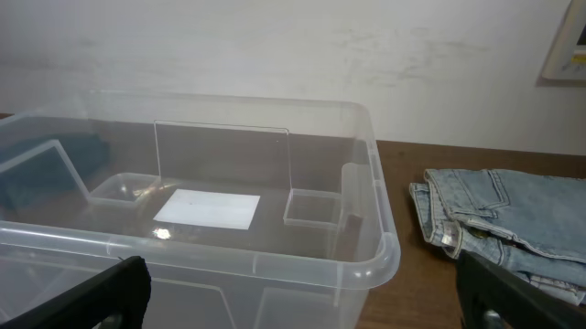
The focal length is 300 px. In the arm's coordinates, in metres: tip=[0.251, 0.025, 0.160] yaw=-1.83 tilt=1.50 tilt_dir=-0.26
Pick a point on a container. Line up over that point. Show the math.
Container: at (224, 186)
Where the gripper would land: below the picture
Offset right in the picture ≈ -0.097 m
Offset up in the picture ≈ 0.303 m
Picture right, in the arm's axes = (cos(yaw), sin(yaw)) = (cos(-1.83), sin(-1.83)) = (-0.256, -0.967)
Picture up, in the arm's axes = (-sin(yaw), cos(yaw)) = (0.967, -0.256)
Move = offset right * picture right + offset up * picture up = -0.097 * (-0.256, -0.967) + 0.303 * (0.967, -0.256) = (0.318, 0.016) m
Goal = tip + move = (0.251, 0.025) + (0.318, 0.016) = (0.569, 0.041) m
Length of the move = sqrt(0.318^2 + 0.016^2) = 0.318 m
Lined up before moving (within 0.02 m)? 0.318 >= 0.02, so no
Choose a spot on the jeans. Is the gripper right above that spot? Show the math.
Jeans: at (519, 206)
Where the gripper would land: below the picture
Offset right in the picture ≈ 0.283 m
Offset up in the picture ≈ 0.229 m
Picture right, in the arm's axes = (cos(yaw), sin(yaw)) = (cos(-1.83), sin(-1.83)) = (-0.256, -0.967)
Picture up, in the arm's axes = (-sin(yaw), cos(yaw)) = (0.967, -0.256)
Move = offset right * picture right + offset up * picture up = 0.283 * (-0.256, -0.967) + 0.229 * (0.967, -0.256) = (0.149, -0.332) m
Goal = tip + move = (0.251, 0.025) + (0.149, -0.332) = (0.400, -0.307) m
Length of the move = sqrt(0.149^2 + (-0.332)^2) = 0.364 m
Lined up (within 0.02 m)? 0.364 >= 0.02, so no
